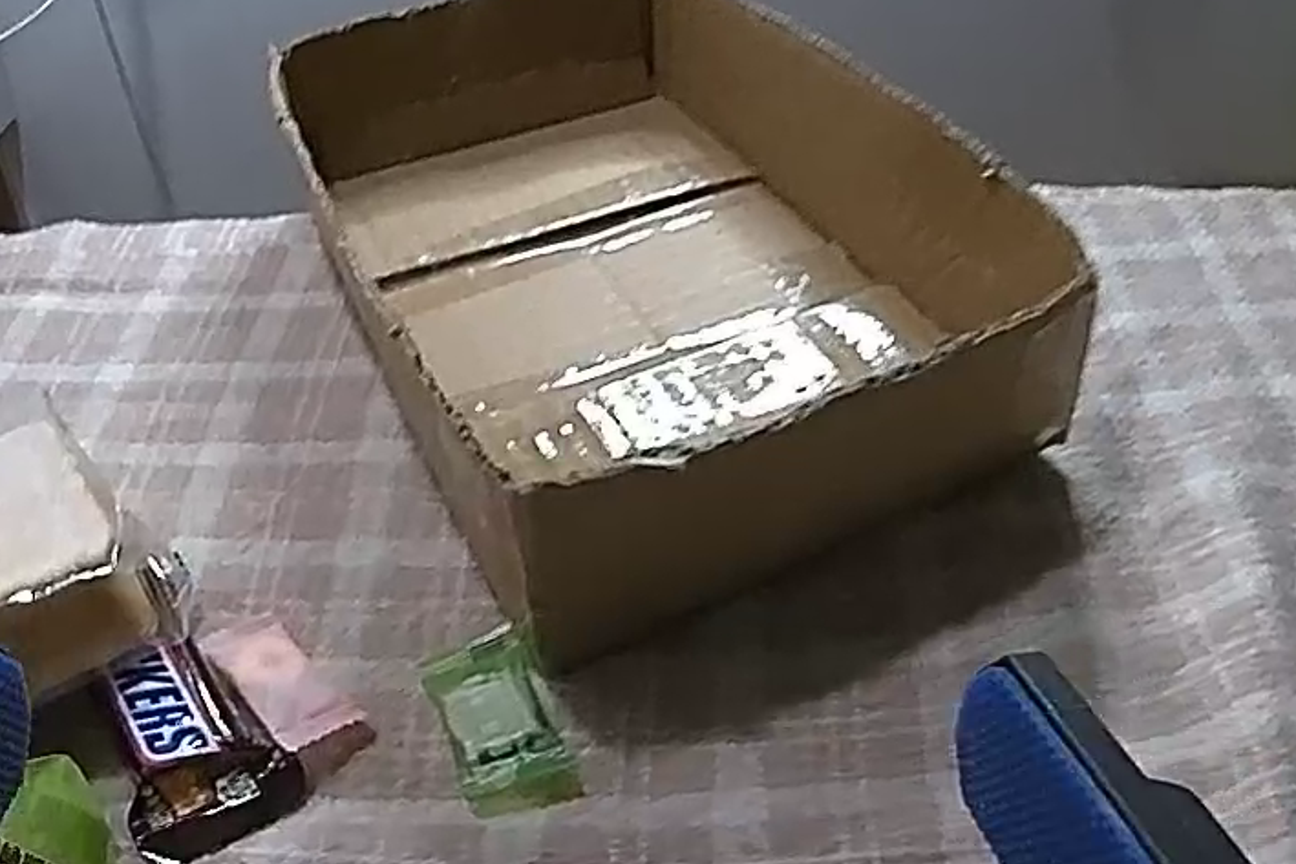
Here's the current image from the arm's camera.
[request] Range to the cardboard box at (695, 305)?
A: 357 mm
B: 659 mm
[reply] A
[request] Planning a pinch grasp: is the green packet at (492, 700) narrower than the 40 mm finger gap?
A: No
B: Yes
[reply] B
